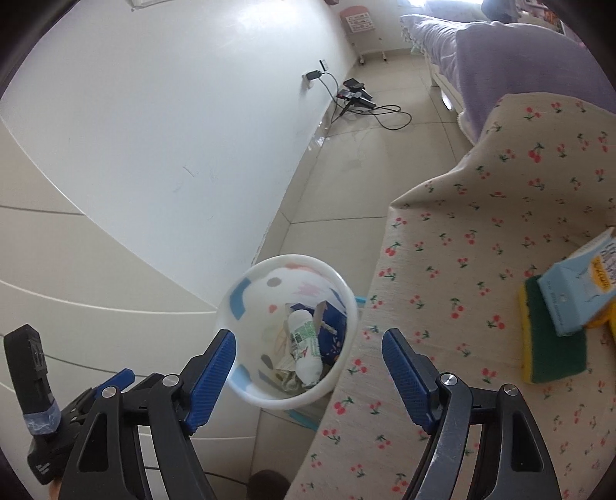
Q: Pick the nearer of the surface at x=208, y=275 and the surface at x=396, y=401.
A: The surface at x=396, y=401
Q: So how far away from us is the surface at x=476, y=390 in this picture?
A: 0.064 meters
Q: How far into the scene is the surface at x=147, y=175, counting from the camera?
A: 0.370 meters
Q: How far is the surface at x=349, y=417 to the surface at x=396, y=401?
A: 0.041 meters
